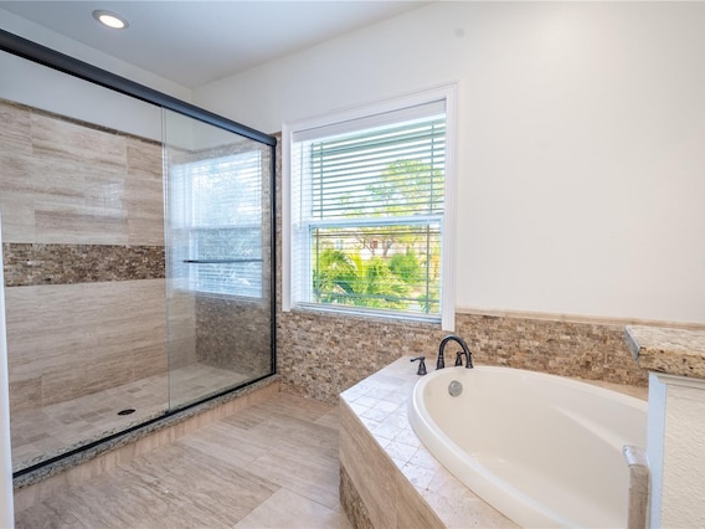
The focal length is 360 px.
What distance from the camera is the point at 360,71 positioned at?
8.02ft

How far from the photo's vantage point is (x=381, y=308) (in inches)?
98.2

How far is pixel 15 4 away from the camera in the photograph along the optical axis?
85.1 inches

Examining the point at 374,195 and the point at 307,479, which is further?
the point at 374,195

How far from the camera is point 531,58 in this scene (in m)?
1.90

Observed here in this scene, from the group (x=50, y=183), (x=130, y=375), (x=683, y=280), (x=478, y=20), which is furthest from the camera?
(x=130, y=375)

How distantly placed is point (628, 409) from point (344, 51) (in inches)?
103

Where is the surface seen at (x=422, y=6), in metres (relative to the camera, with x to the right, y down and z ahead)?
(0.43, -1.58, 2.19)

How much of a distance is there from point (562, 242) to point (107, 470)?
8.63 ft

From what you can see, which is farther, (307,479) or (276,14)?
(276,14)

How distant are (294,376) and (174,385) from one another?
0.86m

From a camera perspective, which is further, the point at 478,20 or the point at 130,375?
the point at 130,375

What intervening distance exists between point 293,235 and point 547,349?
1.89 m

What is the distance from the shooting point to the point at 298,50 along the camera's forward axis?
2.69 meters

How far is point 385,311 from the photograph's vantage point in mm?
2468

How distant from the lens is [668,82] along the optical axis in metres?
1.64

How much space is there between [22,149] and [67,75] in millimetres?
706

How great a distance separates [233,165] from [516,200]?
81.0 inches

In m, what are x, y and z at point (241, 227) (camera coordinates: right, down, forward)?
(-0.88, -0.29, 2.84)

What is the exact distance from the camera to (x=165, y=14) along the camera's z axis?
228cm

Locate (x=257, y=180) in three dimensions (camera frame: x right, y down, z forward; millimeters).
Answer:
(-764, -674, 2872)

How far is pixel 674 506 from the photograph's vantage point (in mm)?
476

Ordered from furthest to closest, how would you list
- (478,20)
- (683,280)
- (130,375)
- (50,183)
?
(130,375)
(50,183)
(478,20)
(683,280)
